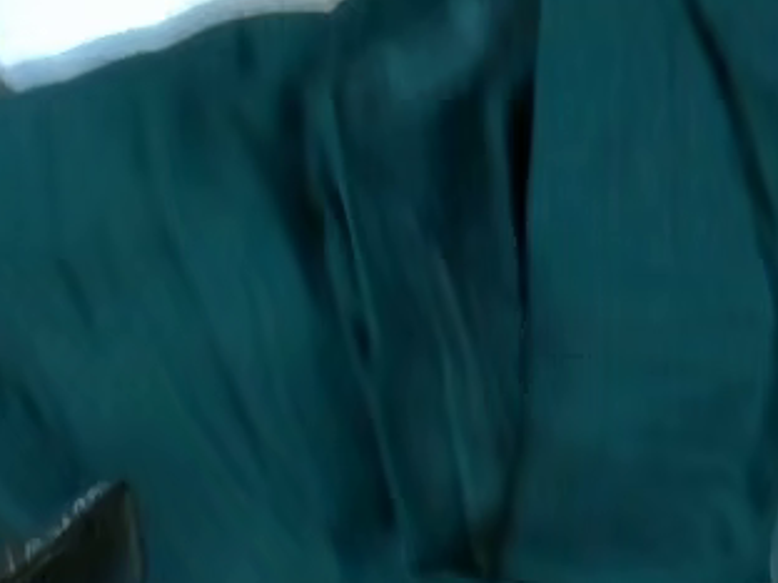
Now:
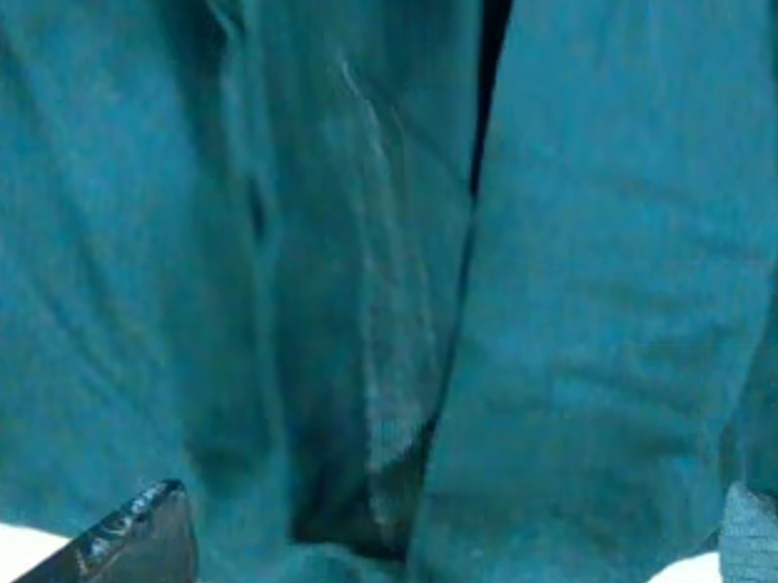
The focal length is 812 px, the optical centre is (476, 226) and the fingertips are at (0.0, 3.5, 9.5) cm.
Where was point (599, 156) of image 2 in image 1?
[614, 262]
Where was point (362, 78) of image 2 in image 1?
[428, 230]
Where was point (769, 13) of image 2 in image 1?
[732, 134]
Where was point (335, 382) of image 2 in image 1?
[436, 466]
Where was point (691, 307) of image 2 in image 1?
[707, 370]
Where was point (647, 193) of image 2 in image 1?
[657, 285]
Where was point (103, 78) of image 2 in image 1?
[241, 259]
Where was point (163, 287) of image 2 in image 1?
[301, 416]
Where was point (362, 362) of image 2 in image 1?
[454, 445]
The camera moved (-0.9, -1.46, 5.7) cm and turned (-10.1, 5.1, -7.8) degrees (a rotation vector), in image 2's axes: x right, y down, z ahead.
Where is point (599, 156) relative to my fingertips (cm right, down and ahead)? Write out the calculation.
Same point in image 1: (614, 262)
Lens distortion: small
Corrected for the turn = (614, 262) rotated by (10.1, -5.1, 7.8) degrees = (545, 132)
Shift in x = 545 − 599 = -54 px
Pixels from centre = 545 − 476 = 69 px
Depth = (focal length × move right − pixels from centre × move ahead) ÷ shift = (812 × (-0.9) − 69 × 5.7) ÷ (-54) = (-730.8 − 393.3) ÷ (-54) = -1124.1 ÷ (-54) = 20.8 cm
Right of the camera = (x − centre x) × depth ÷ focal length = (599 − 476) × 20.8 ÷ 812 = 3.2 cm
Down from the camera = (y − centre y) × depth ÷ focal length = (156 − 226) × 20.8 ÷ 812 = -1.8 cm
From the fingertips = (right, down, depth) − fingertips = (3.2, -1.8, 20.8) − (0.0, 3.5, 9.5) = (3.2, -5.3, 11.3) cm
Between the fingers? no
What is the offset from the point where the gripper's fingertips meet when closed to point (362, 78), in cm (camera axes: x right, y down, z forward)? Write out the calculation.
Same point in image 1: (428, 230)
Lens distortion: small
Corrected for the turn = (428, 230) rotated by (10.1, -5.1, 7.8) degrees = (363, 73)
Shift in y = 73 − 78 = -5 px, too small to triangulate
Depth ≈ 21.7 cm
Right of the camera = (x − centre x) × depth ÷ focal length = (362 − 476) × 21.7 ÷ 812 = -3.0 cm
Down from the camera = (y − centre y) × depth ÷ focal length = (78 − 226) × 21.7 ÷ 812 = -4.0 cm
From the fingertips = (right, down, depth) − fingertips = (-3.0, -4.0, 21.7) − (0.0, 3.5, 9.5) = (-3.0, -7.5, 12.2) cm
Between the fingers? no
